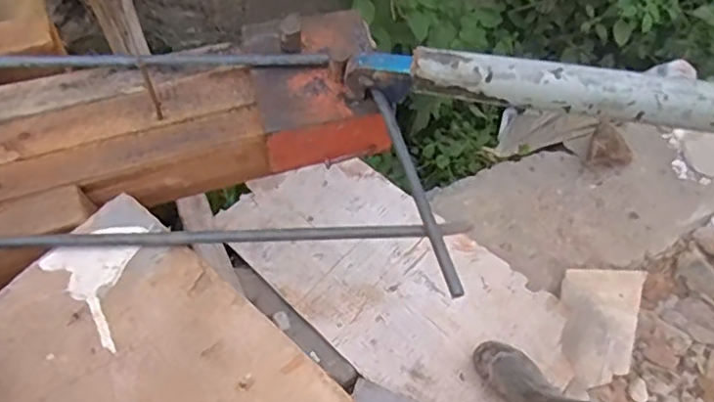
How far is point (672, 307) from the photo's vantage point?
4.660 ft

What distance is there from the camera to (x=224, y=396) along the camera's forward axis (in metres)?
0.343

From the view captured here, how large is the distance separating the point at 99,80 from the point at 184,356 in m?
0.211

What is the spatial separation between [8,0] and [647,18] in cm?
165.2

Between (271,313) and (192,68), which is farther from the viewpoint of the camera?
(271,313)

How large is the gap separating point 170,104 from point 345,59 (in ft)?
0.411

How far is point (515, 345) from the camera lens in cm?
133.7

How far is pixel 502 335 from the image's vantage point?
4.418 feet

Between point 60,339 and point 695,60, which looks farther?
point 695,60

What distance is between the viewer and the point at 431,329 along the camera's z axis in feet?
4.452

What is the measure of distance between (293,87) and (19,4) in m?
0.306

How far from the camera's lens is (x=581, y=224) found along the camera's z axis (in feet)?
4.868

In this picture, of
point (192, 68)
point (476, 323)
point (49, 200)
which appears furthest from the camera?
point (476, 323)

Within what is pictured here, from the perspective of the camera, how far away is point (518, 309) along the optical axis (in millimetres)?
1371

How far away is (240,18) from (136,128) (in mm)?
1315

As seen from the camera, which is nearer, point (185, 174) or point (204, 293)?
point (204, 293)

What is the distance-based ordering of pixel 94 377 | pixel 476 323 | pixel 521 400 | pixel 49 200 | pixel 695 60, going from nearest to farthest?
1. pixel 94 377
2. pixel 49 200
3. pixel 521 400
4. pixel 476 323
5. pixel 695 60

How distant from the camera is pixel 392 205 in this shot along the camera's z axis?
5.031 feet

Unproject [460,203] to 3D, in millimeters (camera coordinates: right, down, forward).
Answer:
(245, 7, 1534)

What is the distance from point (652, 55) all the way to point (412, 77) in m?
1.858

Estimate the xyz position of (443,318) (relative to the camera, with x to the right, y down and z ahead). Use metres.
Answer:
(0.183, 0.248, 1.366)

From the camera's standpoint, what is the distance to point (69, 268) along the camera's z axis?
38.3cm

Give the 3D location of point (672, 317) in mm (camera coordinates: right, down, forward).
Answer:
(689, 254, 1412)
